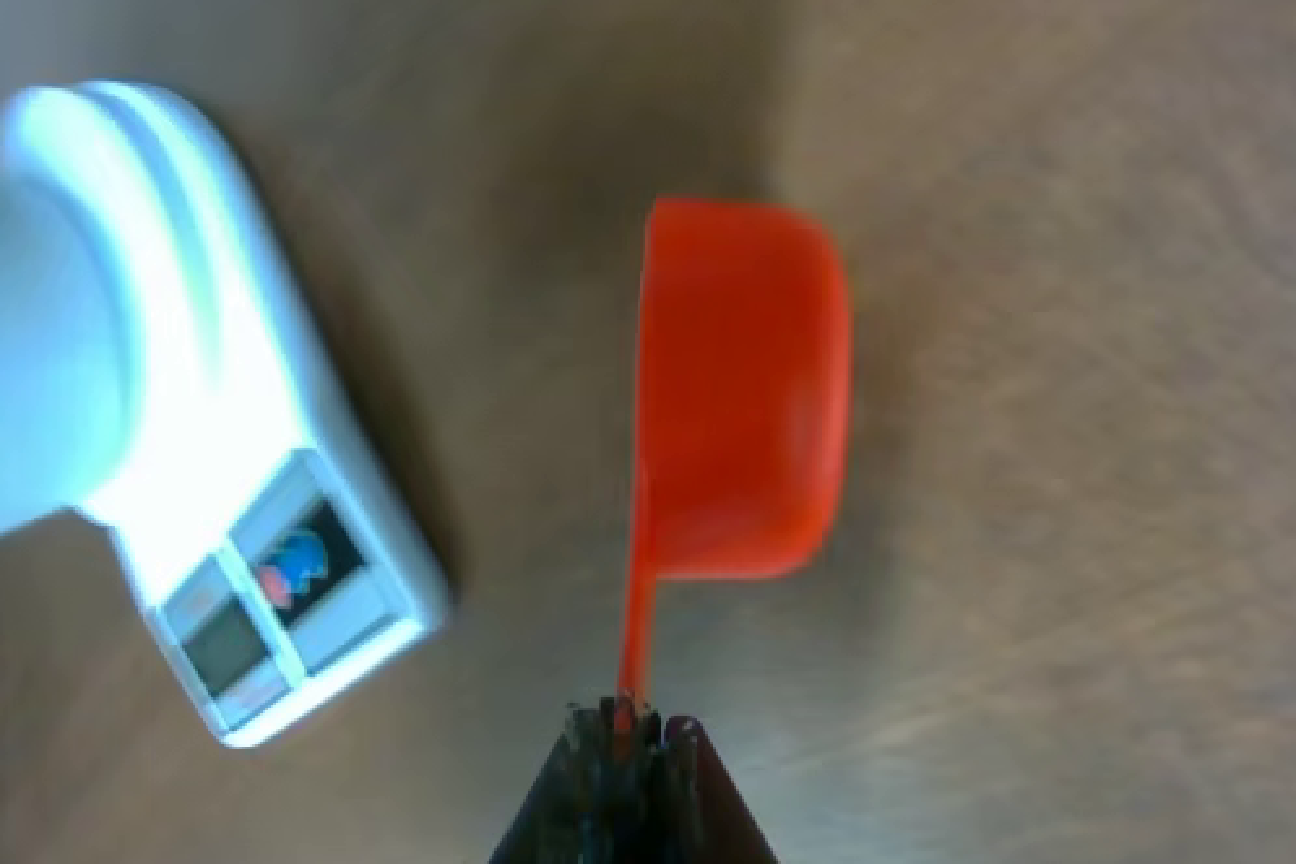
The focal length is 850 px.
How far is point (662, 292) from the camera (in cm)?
11.2
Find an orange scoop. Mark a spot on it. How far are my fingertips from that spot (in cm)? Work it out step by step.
Where the fingertips would meet: pixel (646, 756), depth ≈ 9.5 cm
Orange scoop: pixel (745, 326), depth ≈ 11.1 cm
Forward = object depth - fingertip depth = 11.1 - 9.5 = 1.6 cm
Right of the fingertips ≈ 1.3 cm
Down from the fingertips ≈ -5.1 cm
Straight-line distance = √(forward² + right² + down²) = √(1.6² + 1.3² + (-5.1)²) = 5.5 cm
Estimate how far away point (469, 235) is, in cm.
21.3
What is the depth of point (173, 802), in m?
0.41
